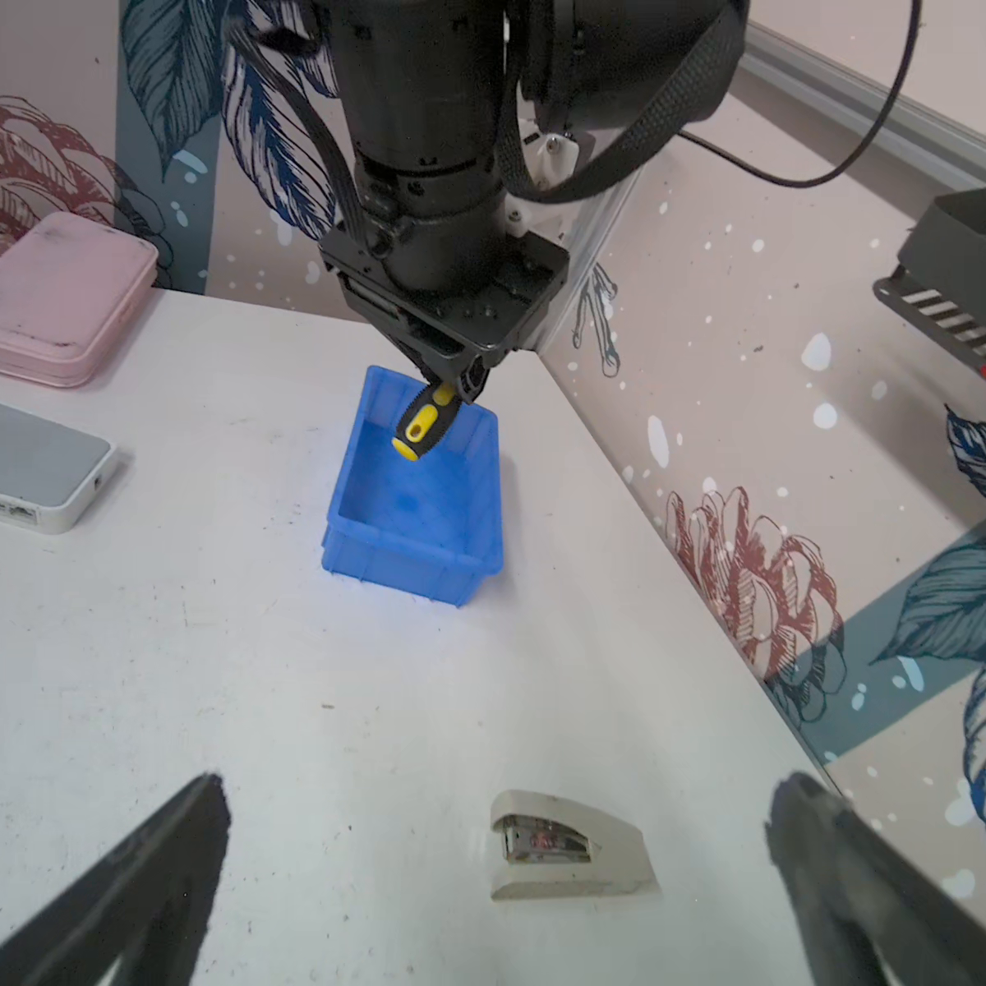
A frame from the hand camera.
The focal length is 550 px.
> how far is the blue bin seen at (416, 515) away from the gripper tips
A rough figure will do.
0.40 metres
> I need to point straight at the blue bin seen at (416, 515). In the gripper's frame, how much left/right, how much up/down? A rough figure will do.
0.08 metres left, then 0.15 metres down
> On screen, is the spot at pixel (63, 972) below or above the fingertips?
below
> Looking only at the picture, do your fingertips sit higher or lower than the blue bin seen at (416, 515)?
lower
